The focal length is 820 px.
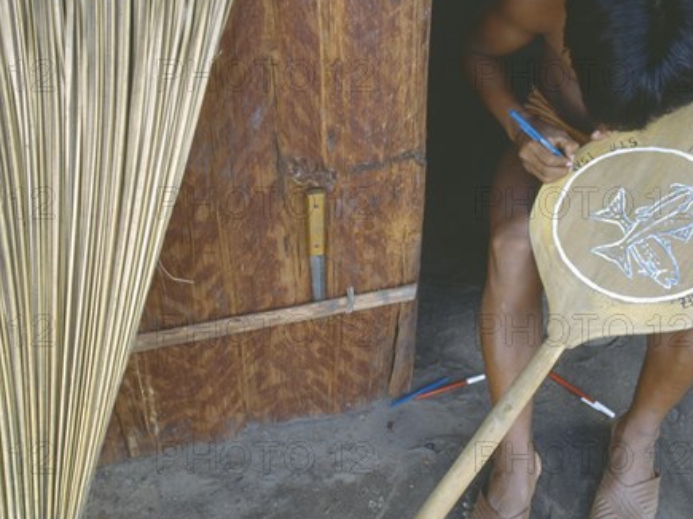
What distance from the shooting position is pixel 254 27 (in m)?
1.24

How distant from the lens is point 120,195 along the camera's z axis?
1.04 meters

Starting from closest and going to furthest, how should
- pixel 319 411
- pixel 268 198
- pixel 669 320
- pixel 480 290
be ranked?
pixel 669 320 < pixel 268 198 < pixel 319 411 < pixel 480 290

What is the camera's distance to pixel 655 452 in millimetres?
1810

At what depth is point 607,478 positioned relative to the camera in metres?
1.68

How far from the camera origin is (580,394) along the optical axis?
6.28 ft

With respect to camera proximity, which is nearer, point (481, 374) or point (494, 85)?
point (494, 85)

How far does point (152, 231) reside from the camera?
3.57ft

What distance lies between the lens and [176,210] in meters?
1.39

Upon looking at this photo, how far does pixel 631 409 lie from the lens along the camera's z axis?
1.70 m

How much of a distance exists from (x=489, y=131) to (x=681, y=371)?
3.95 ft

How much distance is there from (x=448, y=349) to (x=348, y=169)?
0.76m

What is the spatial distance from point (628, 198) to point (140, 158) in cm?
74

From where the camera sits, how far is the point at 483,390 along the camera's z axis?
1941mm

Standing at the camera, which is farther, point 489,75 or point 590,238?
point 489,75

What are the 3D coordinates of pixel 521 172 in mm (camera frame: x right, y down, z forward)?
(315, -157, 1481)

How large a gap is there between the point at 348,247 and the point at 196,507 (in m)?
0.63

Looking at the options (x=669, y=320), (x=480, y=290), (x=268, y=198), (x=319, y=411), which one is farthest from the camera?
(x=480, y=290)

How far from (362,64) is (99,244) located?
539 mm

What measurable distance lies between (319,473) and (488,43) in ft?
3.11

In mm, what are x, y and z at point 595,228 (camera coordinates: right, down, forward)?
(379, -48, 1260)

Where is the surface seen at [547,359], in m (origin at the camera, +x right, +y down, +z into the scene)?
(0.28, 0.14, 1.14)

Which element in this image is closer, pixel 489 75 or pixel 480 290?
pixel 489 75
